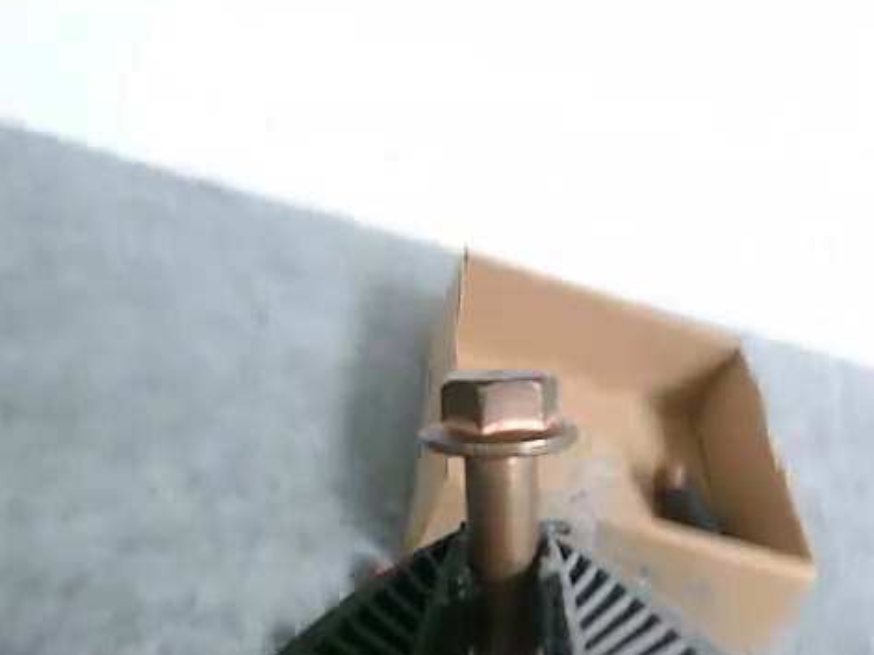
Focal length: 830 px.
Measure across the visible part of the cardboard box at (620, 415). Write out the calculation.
Physical span ≈ 18.7 cm
Edge pixels: (449, 294), (806, 547)
Apparent span = √((806 - 449)² + (547 - 294)²) = 438 px
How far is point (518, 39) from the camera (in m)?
0.417
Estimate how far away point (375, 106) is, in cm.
43.2
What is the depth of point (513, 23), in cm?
41.1
